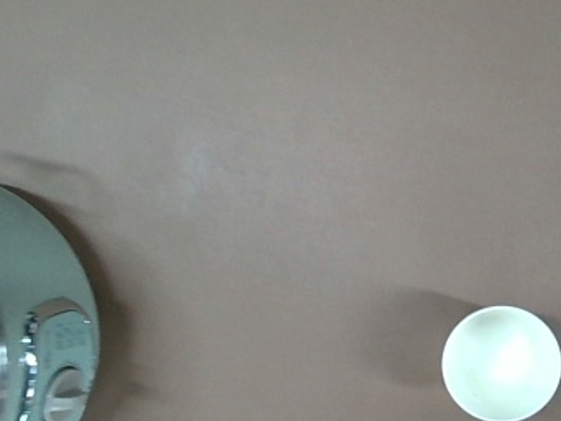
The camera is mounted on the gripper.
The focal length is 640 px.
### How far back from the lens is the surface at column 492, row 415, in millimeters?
386 millimeters

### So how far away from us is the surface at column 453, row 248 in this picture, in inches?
18.8 inches

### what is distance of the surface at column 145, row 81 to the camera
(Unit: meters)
0.533 meters

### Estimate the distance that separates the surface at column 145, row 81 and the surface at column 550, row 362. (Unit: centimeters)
37.1 centimeters

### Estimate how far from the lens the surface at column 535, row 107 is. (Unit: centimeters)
47.2 centimeters

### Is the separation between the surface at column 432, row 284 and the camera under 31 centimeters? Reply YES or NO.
NO

